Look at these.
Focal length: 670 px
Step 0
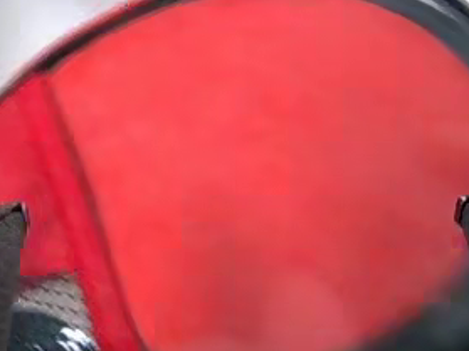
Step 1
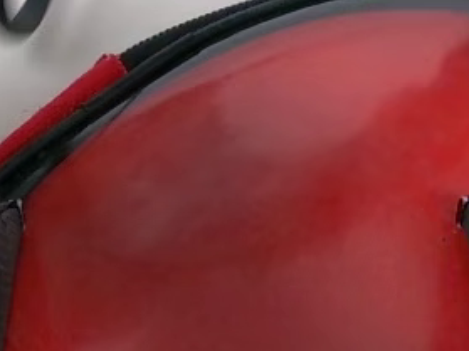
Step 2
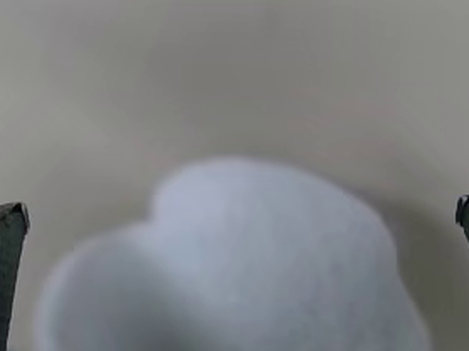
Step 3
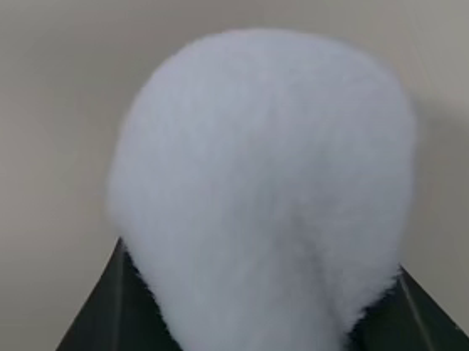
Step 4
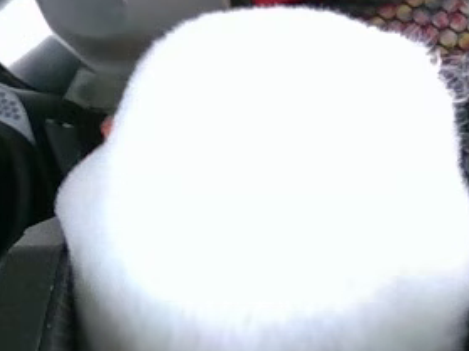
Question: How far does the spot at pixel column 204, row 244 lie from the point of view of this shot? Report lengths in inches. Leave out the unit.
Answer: 2.8

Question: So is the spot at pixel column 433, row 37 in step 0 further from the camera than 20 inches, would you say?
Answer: no

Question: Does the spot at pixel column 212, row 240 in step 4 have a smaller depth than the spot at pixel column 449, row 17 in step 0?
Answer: yes

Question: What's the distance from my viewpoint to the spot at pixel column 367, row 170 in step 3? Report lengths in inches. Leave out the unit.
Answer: 2.8

